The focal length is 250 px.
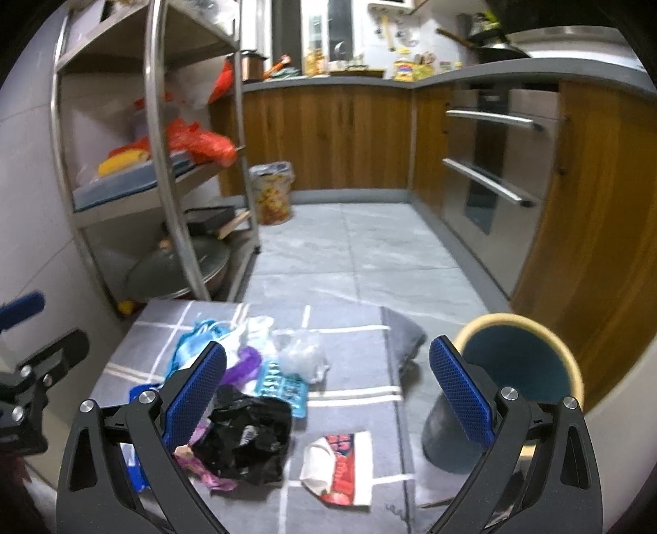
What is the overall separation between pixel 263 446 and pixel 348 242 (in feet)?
3.353

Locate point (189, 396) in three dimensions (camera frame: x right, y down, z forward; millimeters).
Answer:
(-51, 45, 73)

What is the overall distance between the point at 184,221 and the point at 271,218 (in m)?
0.904

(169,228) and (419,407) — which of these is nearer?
(169,228)

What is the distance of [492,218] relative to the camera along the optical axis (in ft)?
2.242

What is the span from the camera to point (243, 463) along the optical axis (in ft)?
0.596

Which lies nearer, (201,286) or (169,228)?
(169,228)

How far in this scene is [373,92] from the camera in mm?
1158

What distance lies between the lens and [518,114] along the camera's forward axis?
44.6 centimetres

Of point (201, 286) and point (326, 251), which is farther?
point (326, 251)

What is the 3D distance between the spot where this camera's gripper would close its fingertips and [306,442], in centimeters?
21.5

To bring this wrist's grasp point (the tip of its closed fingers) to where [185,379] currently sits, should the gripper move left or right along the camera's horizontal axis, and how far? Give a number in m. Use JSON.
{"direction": "left", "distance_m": 0.055}

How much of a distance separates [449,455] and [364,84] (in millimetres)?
1586

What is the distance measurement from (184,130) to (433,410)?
0.818m

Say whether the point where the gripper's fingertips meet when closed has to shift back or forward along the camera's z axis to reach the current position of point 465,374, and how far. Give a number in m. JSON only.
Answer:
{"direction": "back", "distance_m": 0.049}

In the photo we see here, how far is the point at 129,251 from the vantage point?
0.672 m

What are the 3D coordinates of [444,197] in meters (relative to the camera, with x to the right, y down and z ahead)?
(0.523, -0.338, 1.038)

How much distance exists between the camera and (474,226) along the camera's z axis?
0.809 metres

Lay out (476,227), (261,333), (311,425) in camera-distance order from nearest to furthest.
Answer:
(311,425)
(261,333)
(476,227)

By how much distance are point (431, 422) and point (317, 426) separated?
0.251m

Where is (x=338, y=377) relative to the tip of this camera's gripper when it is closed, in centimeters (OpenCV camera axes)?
(1.1, 11.3, 20.7)

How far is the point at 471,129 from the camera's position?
0.711m

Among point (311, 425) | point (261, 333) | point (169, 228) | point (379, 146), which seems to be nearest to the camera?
point (311, 425)

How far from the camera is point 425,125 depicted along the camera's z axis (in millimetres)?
1108

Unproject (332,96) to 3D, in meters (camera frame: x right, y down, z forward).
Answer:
(0.017, -0.978, 1.175)

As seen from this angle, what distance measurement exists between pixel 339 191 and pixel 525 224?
3.814 feet

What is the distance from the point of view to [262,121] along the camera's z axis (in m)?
1.244
